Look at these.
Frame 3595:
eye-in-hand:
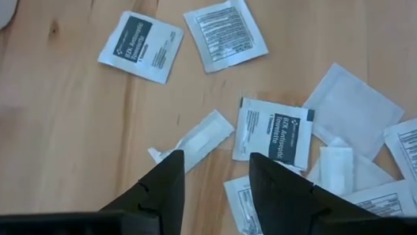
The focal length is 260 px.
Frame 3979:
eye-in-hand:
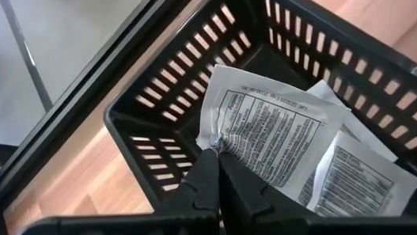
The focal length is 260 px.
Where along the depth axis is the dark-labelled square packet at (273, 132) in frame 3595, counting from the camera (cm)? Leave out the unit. 19.6
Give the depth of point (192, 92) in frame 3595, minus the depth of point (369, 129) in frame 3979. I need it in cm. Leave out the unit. 6.7
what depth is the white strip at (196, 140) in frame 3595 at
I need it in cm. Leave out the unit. 19.3
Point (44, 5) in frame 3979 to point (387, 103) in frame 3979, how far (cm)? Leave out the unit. 241.4
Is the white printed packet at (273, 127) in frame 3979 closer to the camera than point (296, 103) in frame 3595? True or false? true
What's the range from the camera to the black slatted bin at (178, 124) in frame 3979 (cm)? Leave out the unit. 17.4
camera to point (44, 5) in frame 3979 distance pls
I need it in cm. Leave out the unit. 191.3
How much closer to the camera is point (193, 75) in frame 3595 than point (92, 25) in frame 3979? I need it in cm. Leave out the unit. 141.0
